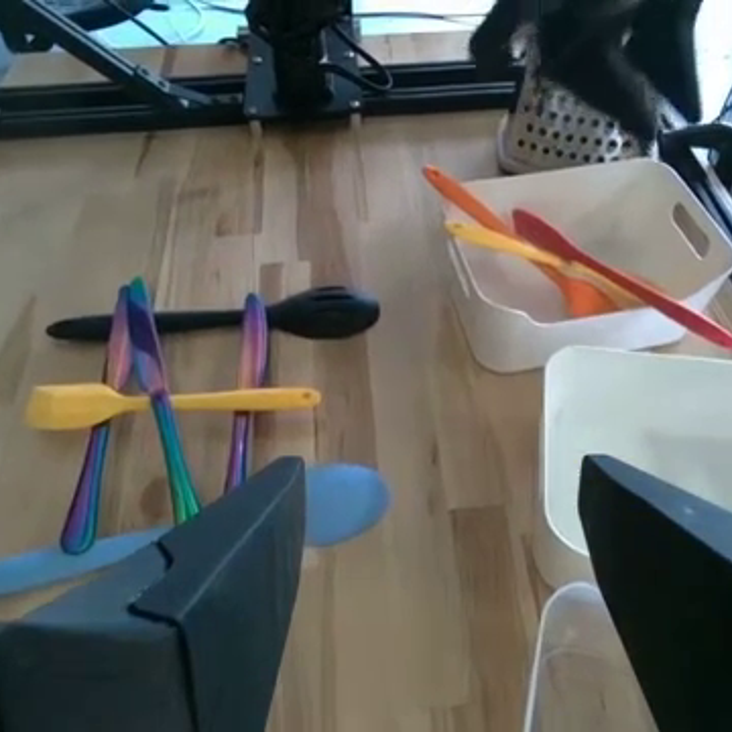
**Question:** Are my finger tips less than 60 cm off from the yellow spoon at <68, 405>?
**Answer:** Yep.

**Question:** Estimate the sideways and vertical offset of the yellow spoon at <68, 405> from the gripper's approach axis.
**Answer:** 23.7 cm to the left and 13.2 cm down.

